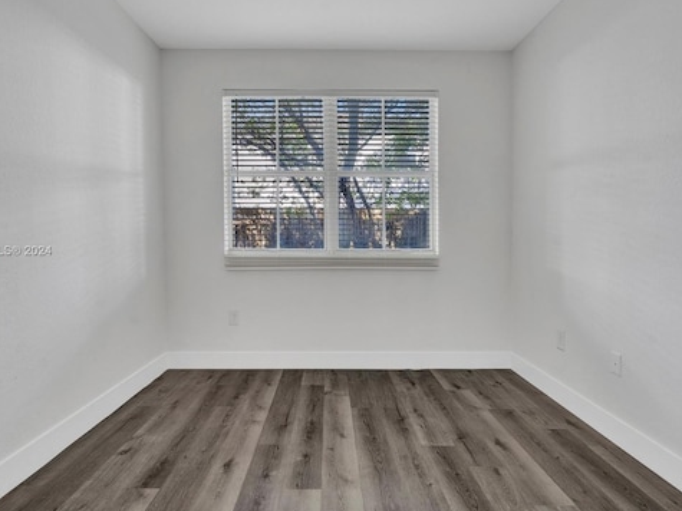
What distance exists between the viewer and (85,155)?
224 centimetres

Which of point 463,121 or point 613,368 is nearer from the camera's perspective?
point 613,368

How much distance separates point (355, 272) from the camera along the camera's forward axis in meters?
3.32

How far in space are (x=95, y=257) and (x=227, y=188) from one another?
1205mm

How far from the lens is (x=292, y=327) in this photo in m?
3.31

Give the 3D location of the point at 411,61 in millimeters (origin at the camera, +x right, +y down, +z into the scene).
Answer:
(537, -1498, 3293)

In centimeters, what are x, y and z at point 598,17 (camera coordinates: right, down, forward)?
(136, -126, 230)

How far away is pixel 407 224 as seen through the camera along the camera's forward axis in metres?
3.38

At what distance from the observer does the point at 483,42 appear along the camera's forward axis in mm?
3167

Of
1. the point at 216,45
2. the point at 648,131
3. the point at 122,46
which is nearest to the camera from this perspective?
the point at 648,131

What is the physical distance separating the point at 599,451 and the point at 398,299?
5.25ft

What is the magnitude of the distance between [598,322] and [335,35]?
2.47 metres

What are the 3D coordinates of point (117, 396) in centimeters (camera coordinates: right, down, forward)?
(-134, 84, 252)

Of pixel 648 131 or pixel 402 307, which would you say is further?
pixel 402 307

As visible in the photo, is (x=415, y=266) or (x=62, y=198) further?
(x=415, y=266)

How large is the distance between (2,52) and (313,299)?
231cm

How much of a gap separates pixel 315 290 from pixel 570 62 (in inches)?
87.9

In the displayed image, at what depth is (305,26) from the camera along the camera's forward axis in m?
2.88

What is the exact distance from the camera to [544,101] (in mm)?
2855

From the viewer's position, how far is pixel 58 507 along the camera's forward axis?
158 centimetres

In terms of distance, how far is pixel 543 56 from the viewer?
2866 millimetres

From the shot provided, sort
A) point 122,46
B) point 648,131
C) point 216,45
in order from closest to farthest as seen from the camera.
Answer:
point 648,131 < point 122,46 < point 216,45

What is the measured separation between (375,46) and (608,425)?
2834 millimetres
